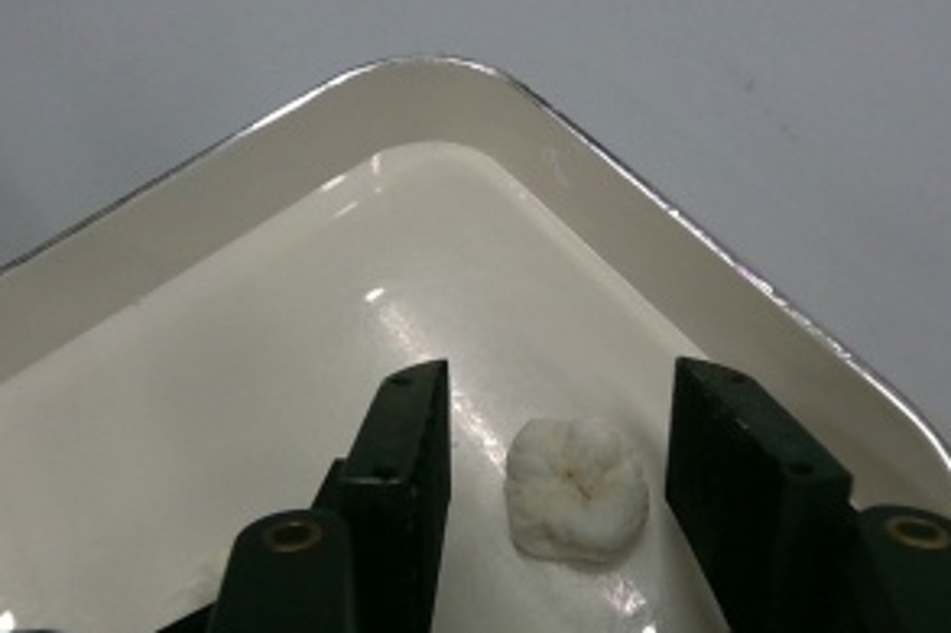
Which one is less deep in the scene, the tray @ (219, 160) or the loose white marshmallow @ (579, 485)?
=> loose white marshmallow
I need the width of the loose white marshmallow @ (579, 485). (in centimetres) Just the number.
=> 2.3
